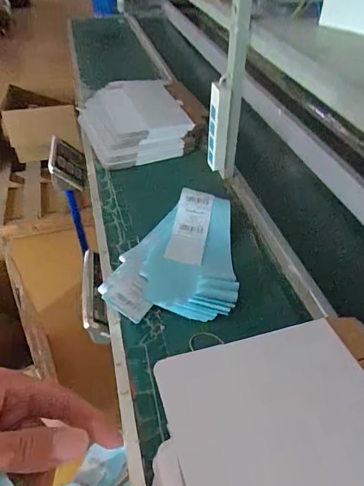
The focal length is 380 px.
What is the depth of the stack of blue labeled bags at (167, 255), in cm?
82.7
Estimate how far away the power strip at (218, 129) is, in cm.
102.1
